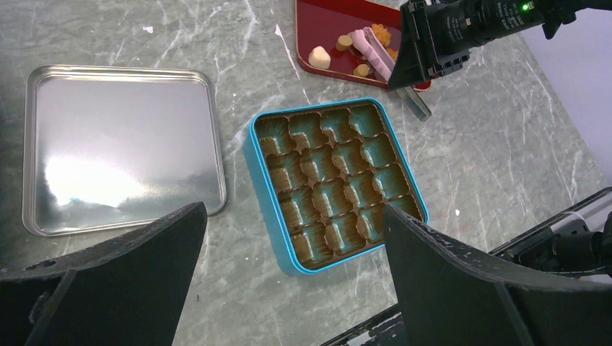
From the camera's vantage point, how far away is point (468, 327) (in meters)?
0.07

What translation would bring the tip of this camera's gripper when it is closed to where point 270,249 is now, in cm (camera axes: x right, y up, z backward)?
(-3.4, -6.8, -21.1)

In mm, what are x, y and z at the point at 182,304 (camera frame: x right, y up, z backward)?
(-49, -52, -123)

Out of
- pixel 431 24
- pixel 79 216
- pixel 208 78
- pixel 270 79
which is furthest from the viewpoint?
pixel 270 79

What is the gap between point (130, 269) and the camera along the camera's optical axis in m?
0.09

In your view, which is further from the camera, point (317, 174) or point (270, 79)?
point (270, 79)

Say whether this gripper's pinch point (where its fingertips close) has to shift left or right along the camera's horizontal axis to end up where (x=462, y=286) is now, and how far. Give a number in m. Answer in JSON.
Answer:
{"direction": "right", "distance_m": 0.044}

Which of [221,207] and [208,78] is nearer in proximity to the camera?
[221,207]

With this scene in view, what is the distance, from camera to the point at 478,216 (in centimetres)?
48.6

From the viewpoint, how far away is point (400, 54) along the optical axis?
1.400ft

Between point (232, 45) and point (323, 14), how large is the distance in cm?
17.8

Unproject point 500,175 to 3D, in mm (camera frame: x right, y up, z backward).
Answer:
(338, -1, -534)

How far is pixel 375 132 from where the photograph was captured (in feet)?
1.36

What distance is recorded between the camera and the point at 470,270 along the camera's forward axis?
0.237 feet

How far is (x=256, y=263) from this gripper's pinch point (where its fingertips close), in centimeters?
22.3

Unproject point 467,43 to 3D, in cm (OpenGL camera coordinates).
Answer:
(18.8, 15.2, -35.7)

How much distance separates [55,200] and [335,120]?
0.32 metres

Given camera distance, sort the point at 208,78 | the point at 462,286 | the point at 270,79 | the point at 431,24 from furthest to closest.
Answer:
the point at 270,79 → the point at 208,78 → the point at 431,24 → the point at 462,286

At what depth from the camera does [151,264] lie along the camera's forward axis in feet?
0.32

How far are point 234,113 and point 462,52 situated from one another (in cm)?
30.4

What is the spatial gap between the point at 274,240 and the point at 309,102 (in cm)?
20.5

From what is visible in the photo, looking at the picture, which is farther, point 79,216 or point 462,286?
point 79,216

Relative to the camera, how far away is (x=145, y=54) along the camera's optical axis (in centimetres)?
38.5

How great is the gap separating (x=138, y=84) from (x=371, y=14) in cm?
40.2

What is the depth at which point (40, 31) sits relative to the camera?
351 mm

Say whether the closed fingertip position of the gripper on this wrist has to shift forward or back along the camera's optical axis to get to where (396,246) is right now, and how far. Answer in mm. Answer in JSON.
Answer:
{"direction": "back", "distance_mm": 23}

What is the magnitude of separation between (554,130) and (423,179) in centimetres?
38.4
